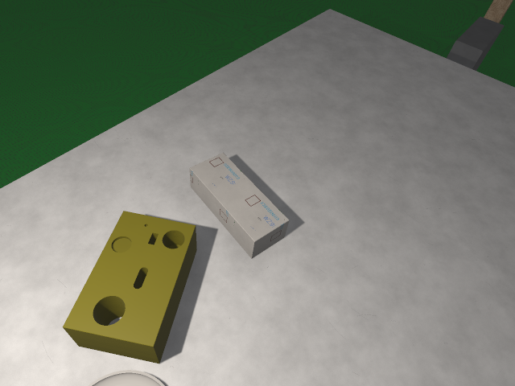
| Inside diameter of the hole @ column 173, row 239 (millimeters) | 35mm |
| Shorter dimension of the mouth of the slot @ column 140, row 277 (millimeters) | 12mm |
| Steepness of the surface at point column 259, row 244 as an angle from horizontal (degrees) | 90 deg |
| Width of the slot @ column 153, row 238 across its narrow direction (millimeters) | 10mm |
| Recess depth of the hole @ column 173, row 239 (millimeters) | 44mm |
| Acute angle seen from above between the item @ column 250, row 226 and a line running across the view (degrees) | 51 deg |
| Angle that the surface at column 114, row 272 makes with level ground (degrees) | 0 deg |
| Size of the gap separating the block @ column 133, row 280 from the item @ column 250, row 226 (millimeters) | 70mm |
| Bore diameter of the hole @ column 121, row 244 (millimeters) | 30mm |
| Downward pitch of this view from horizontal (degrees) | 50 deg |
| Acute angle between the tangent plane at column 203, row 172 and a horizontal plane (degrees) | 0 deg |
